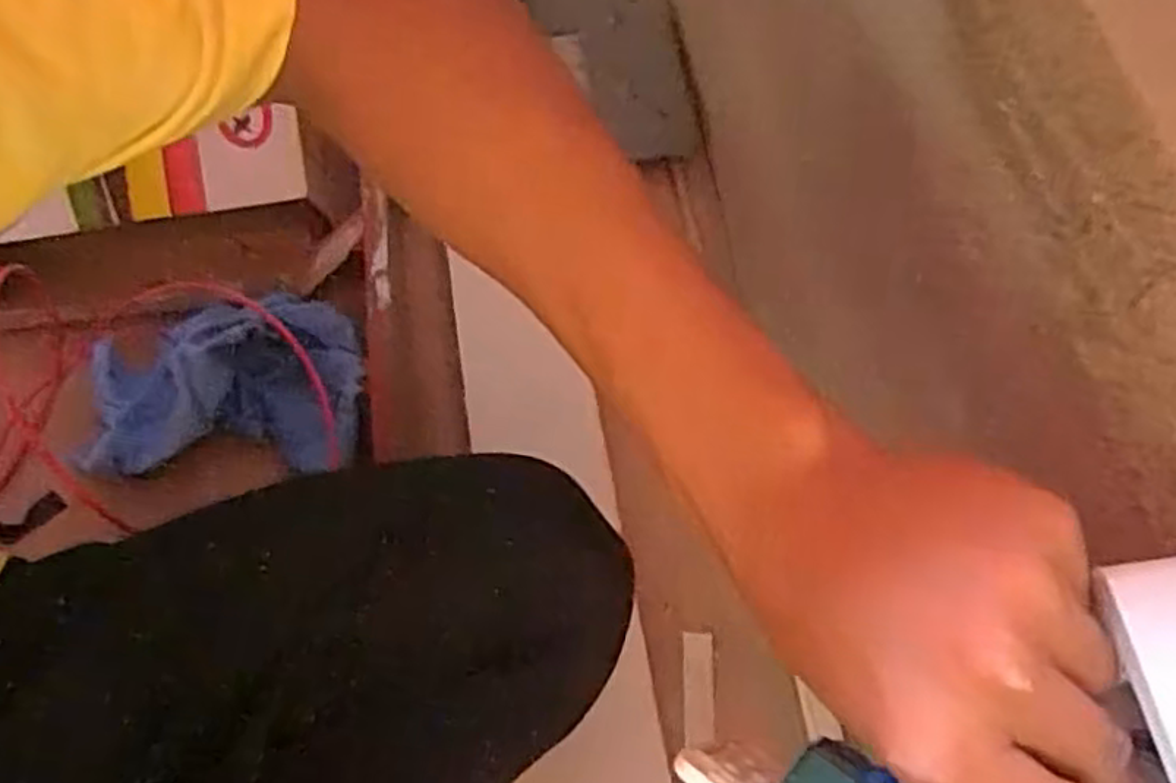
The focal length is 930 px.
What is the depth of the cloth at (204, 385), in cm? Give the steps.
Endpoints: (92, 385), (363, 379)
True size ≈ 18.8 cm
Size in the image = √((363 - 92)² + (385 - 379)²) = 271 px
Depth = focal length × true size / size in the image = 930 × 18.8 / 271 = 64.5 cm
